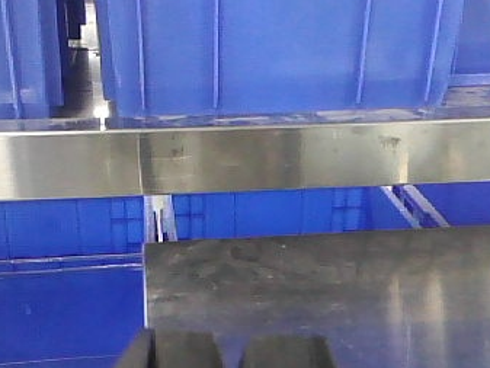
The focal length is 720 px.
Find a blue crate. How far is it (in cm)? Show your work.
Pixel: (234, 15)
Endpoints: (98, 11), (460, 11)
Size in pixels = 460 − 98 = 362 px
True size ≈ 31.9 cm
Depth = focal length × true size / size in pixels = 720 × 31.9 / 362 = 63.4 cm
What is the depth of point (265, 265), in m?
0.590
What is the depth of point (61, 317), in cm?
113.3
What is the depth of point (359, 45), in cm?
64.2
